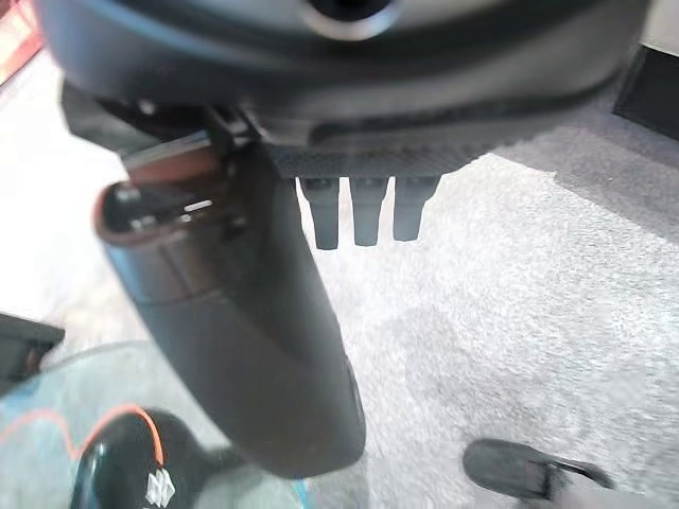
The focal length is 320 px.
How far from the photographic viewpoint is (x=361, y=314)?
2.058ft

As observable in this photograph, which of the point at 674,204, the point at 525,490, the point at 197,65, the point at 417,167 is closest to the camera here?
the point at 197,65

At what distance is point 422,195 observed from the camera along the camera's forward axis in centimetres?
11.2

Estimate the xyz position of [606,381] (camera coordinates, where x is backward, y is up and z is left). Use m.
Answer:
(-0.458, -0.172, -0.387)

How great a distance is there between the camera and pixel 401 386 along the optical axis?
21.77 inches

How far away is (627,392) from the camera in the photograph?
44.5cm

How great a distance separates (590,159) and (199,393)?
2.408 feet

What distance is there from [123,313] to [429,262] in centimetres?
79.1

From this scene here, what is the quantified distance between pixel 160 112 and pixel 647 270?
0.664 metres

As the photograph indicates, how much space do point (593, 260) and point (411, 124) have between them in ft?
2.007

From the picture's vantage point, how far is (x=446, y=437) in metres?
0.506

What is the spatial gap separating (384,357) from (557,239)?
1.190 ft

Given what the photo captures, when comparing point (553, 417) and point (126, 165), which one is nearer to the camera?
point (126, 165)

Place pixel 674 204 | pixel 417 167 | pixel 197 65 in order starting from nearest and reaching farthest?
pixel 197 65, pixel 417 167, pixel 674 204

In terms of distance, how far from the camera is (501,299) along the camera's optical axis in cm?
54.4

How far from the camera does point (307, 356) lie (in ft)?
0.220

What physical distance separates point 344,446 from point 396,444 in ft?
1.701

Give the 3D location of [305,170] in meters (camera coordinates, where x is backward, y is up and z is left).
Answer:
(-0.074, 0.022, 0.008)

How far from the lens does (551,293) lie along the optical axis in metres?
0.521

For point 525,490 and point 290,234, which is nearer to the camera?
point 290,234

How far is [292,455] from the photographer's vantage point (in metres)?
0.076

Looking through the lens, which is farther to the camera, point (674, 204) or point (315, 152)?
point (674, 204)

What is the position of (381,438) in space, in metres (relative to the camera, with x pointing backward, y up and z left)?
(-0.536, -0.296, -0.072)
